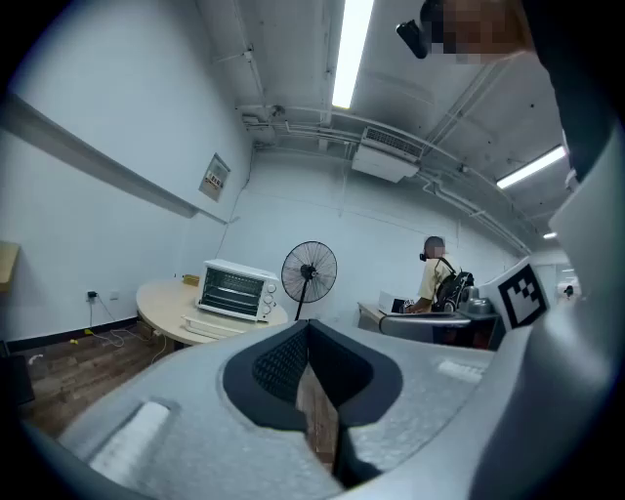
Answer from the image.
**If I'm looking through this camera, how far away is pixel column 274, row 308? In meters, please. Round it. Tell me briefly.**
The range from the camera to pixel column 274, row 308 is 1.1m.

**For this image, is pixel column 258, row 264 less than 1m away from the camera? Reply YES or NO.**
NO

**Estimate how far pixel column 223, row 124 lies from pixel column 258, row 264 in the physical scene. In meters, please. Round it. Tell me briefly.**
The Euclidean distance from pixel column 258, row 264 to pixel column 223, row 124 measures 2.1m.

